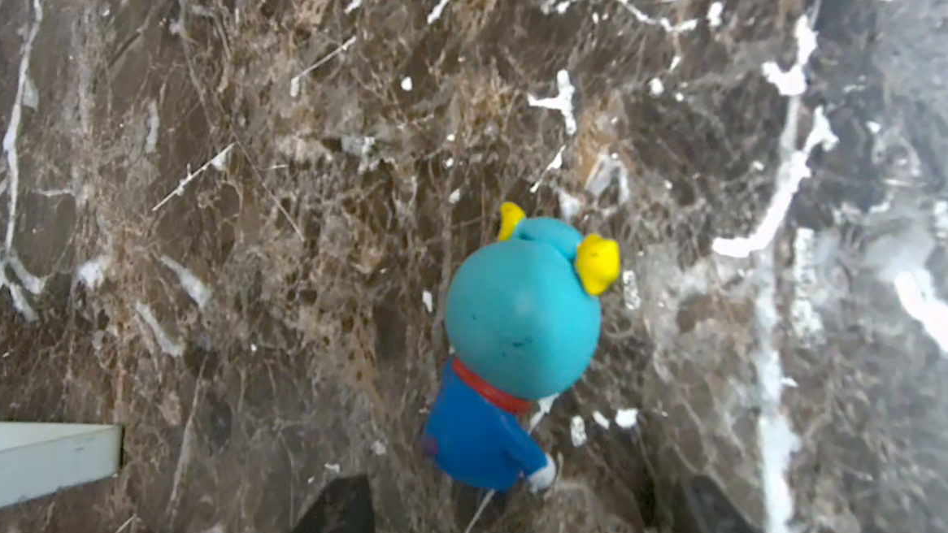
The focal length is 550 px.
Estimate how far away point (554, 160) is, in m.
0.123
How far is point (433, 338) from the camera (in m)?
0.128
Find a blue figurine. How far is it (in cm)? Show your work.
Position in the image: (522, 310)
Edges: (447, 330), (582, 373)
Apparent size = √((582 - 447)² + (373 - 330)²) = 142 px
Actual size ≈ 2.5 cm
Depth = focal length · actual size / apparent size = 550 · 2.5 / 142 = 9.7 cm
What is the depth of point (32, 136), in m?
0.194
